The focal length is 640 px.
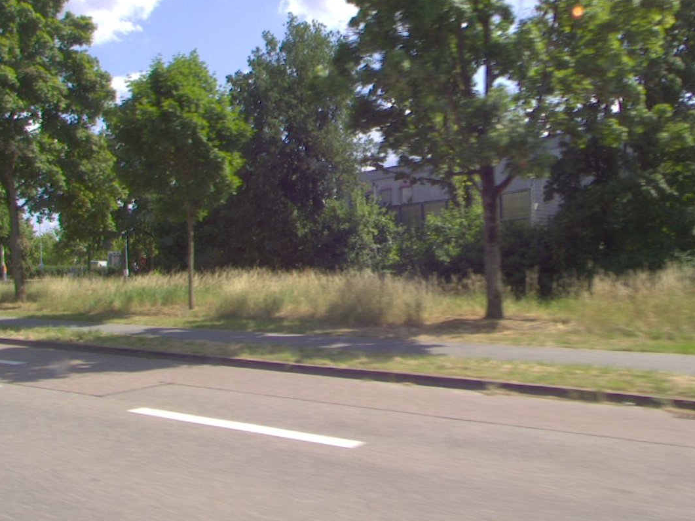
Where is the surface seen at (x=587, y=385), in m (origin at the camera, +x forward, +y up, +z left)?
(8.17, -1.57, -3.11)

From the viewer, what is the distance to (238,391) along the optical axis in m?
8.90

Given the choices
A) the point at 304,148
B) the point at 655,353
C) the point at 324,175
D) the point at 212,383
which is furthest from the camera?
the point at 304,148

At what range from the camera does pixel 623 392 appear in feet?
25.9

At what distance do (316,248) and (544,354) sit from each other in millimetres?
27215

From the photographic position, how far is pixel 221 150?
801 inches

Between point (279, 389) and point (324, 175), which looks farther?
point (324, 175)

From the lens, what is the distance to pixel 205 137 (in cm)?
1903

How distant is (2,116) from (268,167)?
691 inches

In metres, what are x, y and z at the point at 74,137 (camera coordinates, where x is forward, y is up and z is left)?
(26.25, 4.68, 10.81)

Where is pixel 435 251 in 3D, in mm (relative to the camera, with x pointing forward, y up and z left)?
(29105, 401, -4040)

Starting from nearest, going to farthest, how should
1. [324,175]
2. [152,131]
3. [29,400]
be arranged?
1. [29,400]
2. [152,131]
3. [324,175]

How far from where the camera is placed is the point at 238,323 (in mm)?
17190

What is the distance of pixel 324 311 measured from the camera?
1813 centimetres

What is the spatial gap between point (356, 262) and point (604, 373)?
26.9 metres

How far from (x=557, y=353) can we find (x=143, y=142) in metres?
13.5

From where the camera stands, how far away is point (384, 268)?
31544 mm

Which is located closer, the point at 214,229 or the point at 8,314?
the point at 8,314

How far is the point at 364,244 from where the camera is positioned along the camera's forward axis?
120ft

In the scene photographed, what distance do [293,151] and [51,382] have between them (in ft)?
106

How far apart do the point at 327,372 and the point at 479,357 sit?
2680 millimetres

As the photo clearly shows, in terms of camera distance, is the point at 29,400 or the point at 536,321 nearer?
the point at 29,400

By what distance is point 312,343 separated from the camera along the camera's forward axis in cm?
1322
